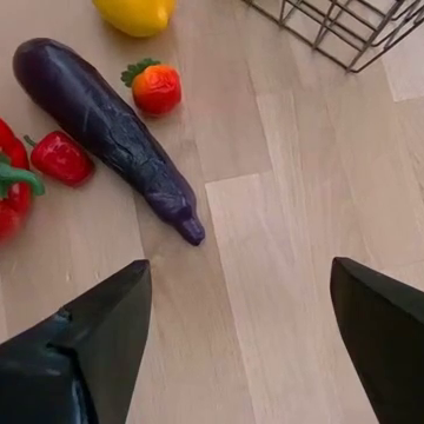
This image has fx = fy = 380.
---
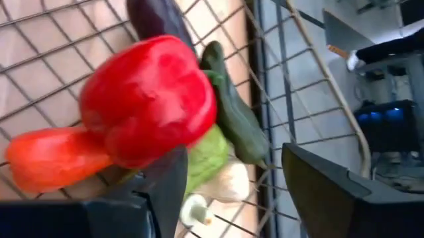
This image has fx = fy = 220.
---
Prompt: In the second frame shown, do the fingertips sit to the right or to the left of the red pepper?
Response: Right

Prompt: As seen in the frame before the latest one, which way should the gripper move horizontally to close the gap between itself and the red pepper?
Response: Left

